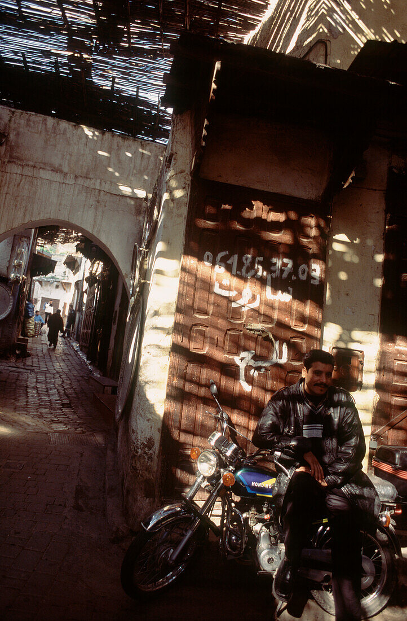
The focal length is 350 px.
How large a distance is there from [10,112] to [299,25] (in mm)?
4735

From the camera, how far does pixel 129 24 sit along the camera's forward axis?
483 cm

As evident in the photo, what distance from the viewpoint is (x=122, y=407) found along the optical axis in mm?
4754

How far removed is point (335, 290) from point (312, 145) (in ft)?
5.82

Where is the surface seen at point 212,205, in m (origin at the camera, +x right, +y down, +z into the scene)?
(0.11, -1.20, 4.05)

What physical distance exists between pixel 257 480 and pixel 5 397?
6.90 meters

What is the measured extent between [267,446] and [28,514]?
2.48m

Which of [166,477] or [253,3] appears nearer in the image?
[166,477]

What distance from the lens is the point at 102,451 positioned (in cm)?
544

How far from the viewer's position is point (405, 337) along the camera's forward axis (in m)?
4.24

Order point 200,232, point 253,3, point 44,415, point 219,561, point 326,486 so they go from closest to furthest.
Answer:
point 326,486
point 219,561
point 200,232
point 253,3
point 44,415

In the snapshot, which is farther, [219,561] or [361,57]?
[361,57]

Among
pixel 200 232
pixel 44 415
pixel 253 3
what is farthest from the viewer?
pixel 44 415

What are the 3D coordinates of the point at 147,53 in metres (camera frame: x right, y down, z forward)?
(-0.84, -3.82, 5.29)

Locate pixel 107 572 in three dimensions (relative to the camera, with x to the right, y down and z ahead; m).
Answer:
(-0.77, 2.10, 2.85)

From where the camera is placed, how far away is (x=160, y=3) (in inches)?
179

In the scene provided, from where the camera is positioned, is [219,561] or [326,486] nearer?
[326,486]

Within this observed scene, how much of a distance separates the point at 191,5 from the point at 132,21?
2.71 ft

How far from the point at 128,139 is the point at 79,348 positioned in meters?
15.8

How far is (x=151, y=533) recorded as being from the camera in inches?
99.3

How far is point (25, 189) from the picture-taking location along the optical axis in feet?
17.8

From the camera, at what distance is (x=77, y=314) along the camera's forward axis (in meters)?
28.1

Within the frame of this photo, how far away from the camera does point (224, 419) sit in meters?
2.85
